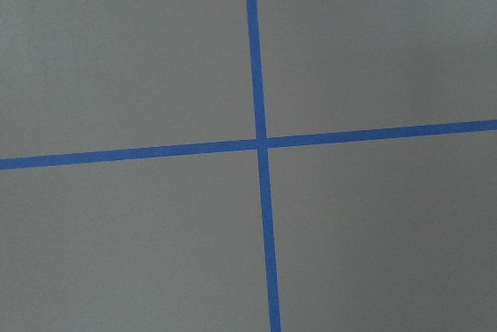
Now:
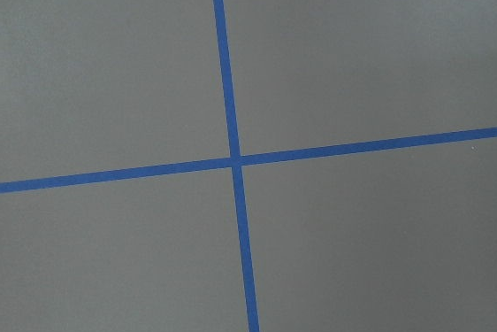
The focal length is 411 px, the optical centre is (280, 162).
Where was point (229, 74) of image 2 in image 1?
[257, 52]
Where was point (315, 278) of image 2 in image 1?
[340, 268]
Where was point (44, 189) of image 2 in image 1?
[62, 165]
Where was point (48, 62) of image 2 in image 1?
[68, 33]
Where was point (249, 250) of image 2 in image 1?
[273, 236]
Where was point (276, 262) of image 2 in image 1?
[300, 250]
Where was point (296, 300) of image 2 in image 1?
[320, 290]
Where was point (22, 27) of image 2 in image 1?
out of view
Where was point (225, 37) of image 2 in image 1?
[255, 12]
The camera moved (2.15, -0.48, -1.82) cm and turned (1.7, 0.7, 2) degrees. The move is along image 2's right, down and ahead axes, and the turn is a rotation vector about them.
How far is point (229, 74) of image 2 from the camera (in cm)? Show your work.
Same point in image 1: (257, 52)
Lens distortion: small
With the camera's turn undone = (257, 52) rotated by (-1.7, -0.7, -2) degrees = (249, 66)
Shift in x = 249 − 229 = 20 px
Pixels from centre = 249 − 280 = -31 px
Depth = (focal length × move right − pixels from centre × move ahead) / shift = (411 × 2.15 − (-31) × (-1.82)) / 20 = (883.65 − 56.42) / 20 = 827.23 / 20 = 41.4 cm
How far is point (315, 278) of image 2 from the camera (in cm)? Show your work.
Same point in image 1: (340, 268)
Lens distortion: small
With the camera's turn undone = (340, 268) rotated by (-1.7, -0.7, -2) degrees = (339, 279)
Shift in x = 339 − 315 = 24 px
Pixels from centre = 339 − 280 = 59 px
Depth = (focal length × move right − pixels from centre × move ahead) / shift = (411 × 2.15 − 59 × (-1.82)) / 24 = (883.65 − (-107.38)) / 24 = 991.03 / 24 = 41.3 cm
